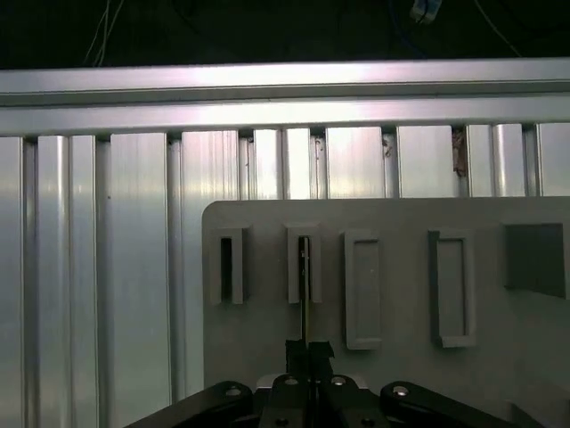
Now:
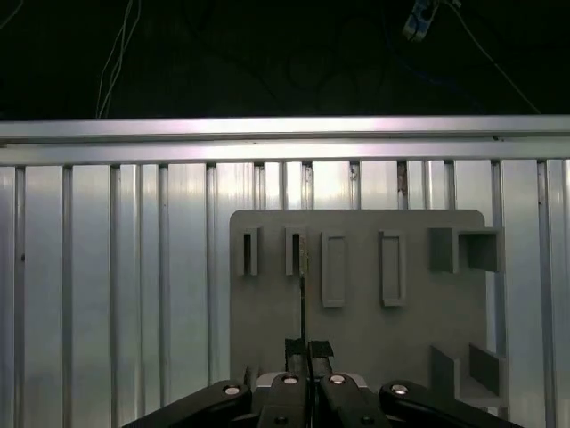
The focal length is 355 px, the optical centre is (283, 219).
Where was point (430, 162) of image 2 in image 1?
[501, 128]
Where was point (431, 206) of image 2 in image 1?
[504, 192]
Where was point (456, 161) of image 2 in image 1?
[540, 126]
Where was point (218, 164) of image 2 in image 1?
[185, 133]
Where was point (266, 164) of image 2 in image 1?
[257, 133]
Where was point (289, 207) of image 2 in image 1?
[292, 196]
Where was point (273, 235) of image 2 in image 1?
[268, 239]
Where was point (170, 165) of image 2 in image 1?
[113, 136]
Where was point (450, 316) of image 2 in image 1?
[540, 359]
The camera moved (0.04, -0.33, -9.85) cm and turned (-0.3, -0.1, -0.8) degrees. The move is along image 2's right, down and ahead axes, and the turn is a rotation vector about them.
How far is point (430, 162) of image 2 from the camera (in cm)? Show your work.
Match in image 1: (501, 128)
Lens distortion: small
With the camera's turn undone = (501, 128) rotated by (0.3, 0.1, 0.8) degrees = (503, 129)
Parallax in x = 503 - 430 = 73 px
Pixels from centre = 503 - 283 = 220 px
Depth = (focal length * move right - pixels from centre * move ahead) / parallax = (355 * 0.04 - 220 * (-9.85)) / 73 = (14.2 - (-2167)) / 73 = 2181.2 / 73 = 29.9 cm
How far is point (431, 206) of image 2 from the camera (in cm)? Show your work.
Match in image 1: (504, 192)
Lens distortion: small
With the camera's turn undone = (504, 192) rotated by (0.3, 0.1, 0.8) degrees = (505, 193)
Parallax in x = 505 - 431 = 74 px
Pixels from centre = 505 - 283 = 222 px
Depth = (focal length * move right - pixels from centre * move ahead) / parallax = (355 * 0.04 - 222 * (-9.85)) / 74 = (14.2 - (-2186.7)) / 74 = 2200.9 / 74 = 29.7 cm
